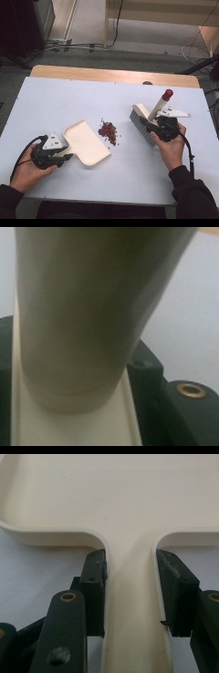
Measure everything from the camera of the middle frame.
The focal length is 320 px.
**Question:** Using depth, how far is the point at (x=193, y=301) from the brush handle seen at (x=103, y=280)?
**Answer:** Roughly 8.2 inches.

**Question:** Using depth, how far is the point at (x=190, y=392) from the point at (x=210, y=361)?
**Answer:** Roughly 5.5 inches.

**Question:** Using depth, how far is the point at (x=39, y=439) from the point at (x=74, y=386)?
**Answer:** Roughly 0.6 inches.

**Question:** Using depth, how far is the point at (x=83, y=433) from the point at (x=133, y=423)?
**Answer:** Roughly 0.5 inches.

